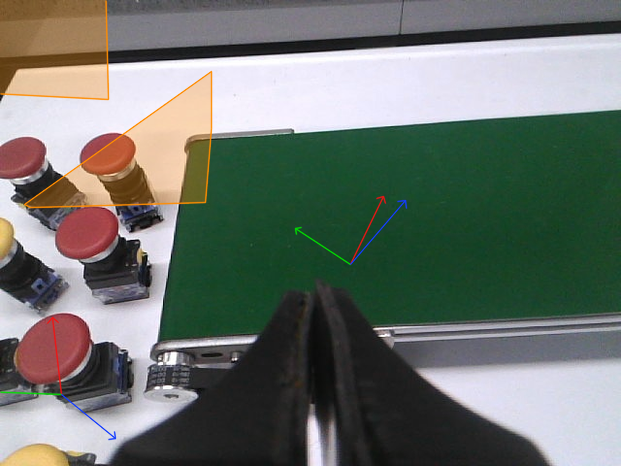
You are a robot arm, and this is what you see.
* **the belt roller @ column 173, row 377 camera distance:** 24.7 centimetres
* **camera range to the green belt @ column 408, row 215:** 29.7 centimetres
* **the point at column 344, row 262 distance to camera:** 28.0 centimetres
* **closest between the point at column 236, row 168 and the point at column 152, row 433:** the point at column 152, row 433
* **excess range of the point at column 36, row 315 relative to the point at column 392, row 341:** 8.6 centimetres
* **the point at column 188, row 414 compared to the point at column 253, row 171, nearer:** the point at column 188, row 414
